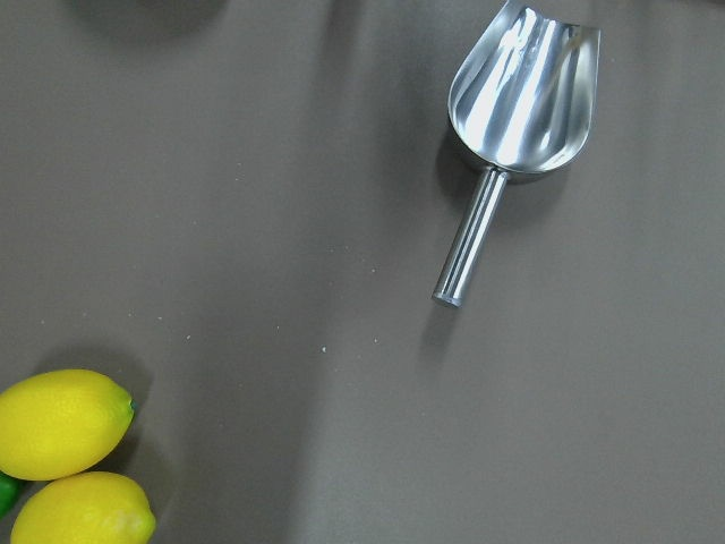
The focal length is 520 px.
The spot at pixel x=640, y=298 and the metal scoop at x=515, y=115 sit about 15.8cm from each other.
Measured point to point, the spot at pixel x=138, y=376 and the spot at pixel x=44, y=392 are 6.4cm apart.
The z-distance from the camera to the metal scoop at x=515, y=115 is 36.7cm.
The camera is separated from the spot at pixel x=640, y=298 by 37.3cm.
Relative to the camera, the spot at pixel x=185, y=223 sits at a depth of 38.4cm.
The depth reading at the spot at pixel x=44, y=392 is 32.0cm.
